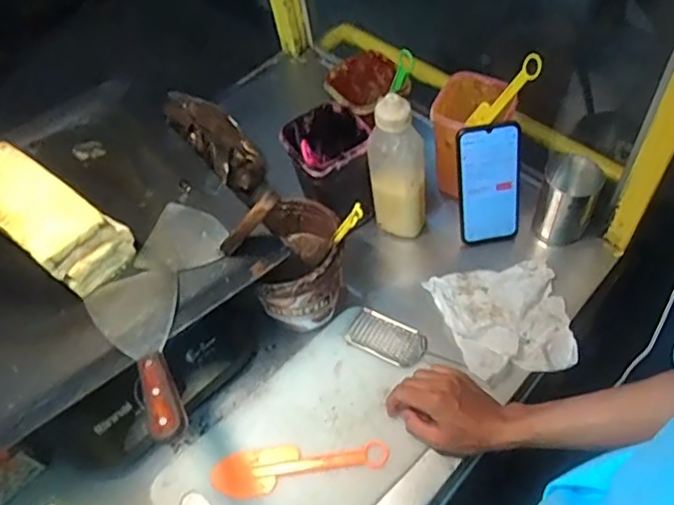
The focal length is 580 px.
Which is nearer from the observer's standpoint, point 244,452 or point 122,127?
point 244,452

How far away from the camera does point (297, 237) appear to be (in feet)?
2.469

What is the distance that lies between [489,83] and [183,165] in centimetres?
40.6

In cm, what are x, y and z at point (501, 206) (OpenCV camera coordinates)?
(21.9, -6.2, 74.8)

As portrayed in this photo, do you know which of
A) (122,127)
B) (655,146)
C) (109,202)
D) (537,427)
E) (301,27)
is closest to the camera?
(537,427)

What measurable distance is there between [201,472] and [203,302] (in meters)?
0.197

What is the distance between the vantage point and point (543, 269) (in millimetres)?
740

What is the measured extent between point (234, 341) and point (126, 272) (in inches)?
5.89

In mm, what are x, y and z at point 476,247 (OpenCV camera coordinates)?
(195, -8, 787)

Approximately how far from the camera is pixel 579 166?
0.734 m

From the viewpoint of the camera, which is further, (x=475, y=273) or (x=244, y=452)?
(x=475, y=273)

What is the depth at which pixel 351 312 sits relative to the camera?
74.5 cm

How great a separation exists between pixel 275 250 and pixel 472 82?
0.357 m

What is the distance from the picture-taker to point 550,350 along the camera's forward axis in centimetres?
67.6

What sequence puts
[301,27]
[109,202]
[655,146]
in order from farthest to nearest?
1. [301,27]
2. [109,202]
3. [655,146]

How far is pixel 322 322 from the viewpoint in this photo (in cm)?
73.6

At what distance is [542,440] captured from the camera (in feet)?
1.853

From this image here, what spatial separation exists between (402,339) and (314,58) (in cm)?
58.8

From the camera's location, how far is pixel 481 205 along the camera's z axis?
0.750 meters

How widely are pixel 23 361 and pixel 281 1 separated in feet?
2.203

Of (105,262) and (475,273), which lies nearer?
(105,262)

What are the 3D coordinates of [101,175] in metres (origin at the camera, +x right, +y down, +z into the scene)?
(-0.284, -0.094, 0.766)

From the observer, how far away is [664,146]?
2.035ft
